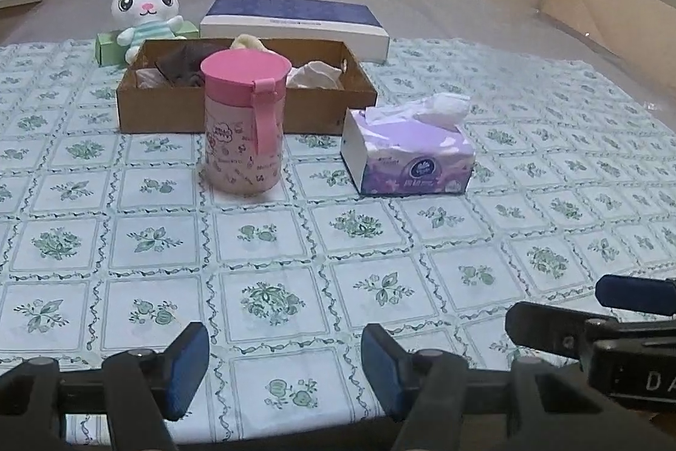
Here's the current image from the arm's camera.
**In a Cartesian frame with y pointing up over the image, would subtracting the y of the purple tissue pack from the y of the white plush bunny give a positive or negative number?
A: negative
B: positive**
B

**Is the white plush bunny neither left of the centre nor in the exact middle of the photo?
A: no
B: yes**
A

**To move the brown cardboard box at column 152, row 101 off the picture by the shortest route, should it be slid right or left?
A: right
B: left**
B

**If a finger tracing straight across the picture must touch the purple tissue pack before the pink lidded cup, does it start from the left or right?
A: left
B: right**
B

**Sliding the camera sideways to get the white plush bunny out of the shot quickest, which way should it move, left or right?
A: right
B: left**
A

